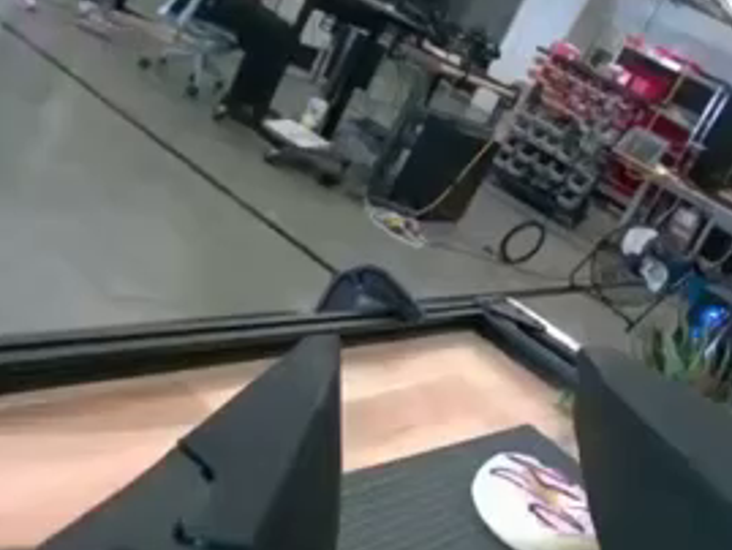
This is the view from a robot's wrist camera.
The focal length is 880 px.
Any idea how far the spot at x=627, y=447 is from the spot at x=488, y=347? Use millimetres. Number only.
670
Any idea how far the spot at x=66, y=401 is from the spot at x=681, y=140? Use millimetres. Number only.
4538
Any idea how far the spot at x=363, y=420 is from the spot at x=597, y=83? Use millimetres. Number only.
4078
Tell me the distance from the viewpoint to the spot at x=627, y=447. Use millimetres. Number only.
90
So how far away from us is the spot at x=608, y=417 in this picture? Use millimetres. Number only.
95
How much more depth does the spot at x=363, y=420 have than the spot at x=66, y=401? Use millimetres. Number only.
115
